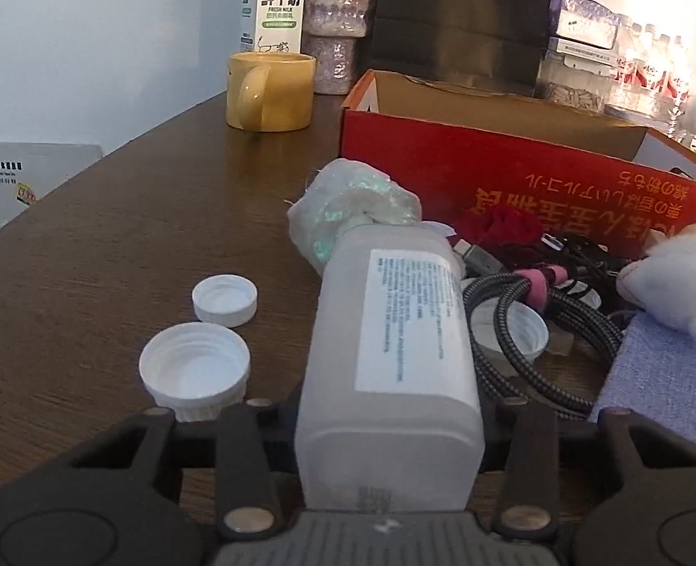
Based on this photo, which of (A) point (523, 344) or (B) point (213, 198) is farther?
(B) point (213, 198)

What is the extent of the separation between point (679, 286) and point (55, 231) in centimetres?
36.4

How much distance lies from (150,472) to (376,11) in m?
0.70

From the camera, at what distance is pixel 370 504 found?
0.09 metres

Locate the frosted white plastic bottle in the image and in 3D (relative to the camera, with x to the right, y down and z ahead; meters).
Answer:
[392, 343], at (0.009, 0.012, 0.097)

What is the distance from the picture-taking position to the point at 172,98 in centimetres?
82.7

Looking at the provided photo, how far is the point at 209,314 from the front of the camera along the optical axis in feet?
0.66

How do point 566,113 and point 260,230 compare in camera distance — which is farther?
point 566,113

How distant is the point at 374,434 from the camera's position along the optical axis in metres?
0.08

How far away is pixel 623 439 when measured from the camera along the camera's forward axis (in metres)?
0.08

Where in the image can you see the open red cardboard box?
[519, 173]

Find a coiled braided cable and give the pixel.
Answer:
[542, 330]

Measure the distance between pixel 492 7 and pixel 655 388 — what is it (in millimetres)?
624

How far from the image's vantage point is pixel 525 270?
21.6 centimetres

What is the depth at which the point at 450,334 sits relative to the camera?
0.10 metres

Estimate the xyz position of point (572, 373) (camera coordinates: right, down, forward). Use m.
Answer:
(0.102, 0.042, 0.196)

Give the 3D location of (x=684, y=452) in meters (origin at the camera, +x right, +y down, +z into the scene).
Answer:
(0.062, 0.033, 0.068)

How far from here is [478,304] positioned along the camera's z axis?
0.20m

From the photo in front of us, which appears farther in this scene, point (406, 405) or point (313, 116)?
point (313, 116)

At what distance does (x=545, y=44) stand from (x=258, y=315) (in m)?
0.62

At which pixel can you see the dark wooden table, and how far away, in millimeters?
[76, 255], 247 millimeters
